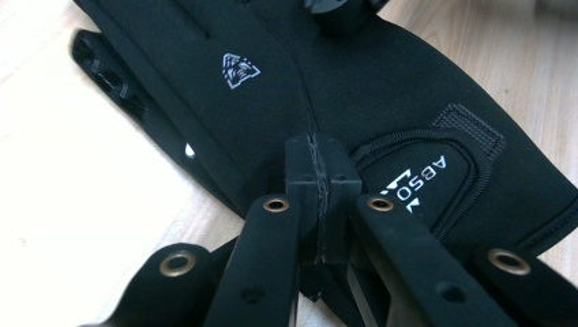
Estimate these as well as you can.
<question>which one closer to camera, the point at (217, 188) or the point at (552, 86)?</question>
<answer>point at (217, 188)</answer>
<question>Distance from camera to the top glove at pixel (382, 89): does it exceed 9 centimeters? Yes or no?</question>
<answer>yes</answer>
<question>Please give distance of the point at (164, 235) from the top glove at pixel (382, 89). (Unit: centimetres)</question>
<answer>10.4</answer>
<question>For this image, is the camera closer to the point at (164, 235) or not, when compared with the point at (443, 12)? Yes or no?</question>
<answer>yes</answer>
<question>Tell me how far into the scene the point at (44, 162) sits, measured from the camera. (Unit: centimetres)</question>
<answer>12.1</answer>
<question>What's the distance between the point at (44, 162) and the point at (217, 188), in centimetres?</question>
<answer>7.5</answer>
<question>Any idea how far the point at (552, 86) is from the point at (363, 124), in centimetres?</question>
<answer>17.1</answer>
